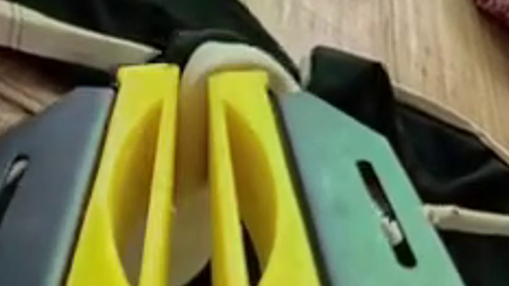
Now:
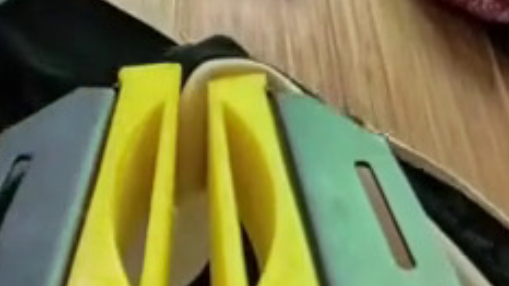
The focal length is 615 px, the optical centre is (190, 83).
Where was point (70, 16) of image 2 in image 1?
out of view
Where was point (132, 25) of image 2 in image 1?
out of view
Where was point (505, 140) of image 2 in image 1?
out of view
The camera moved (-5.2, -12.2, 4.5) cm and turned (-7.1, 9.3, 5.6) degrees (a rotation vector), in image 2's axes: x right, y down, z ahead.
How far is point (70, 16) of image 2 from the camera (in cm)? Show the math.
In image 1: out of view, so can't triangulate
Depth ≈ 48.5 cm
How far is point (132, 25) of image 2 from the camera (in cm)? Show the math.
In image 1: out of view, so can't triangulate
Depth ≈ 52.1 cm
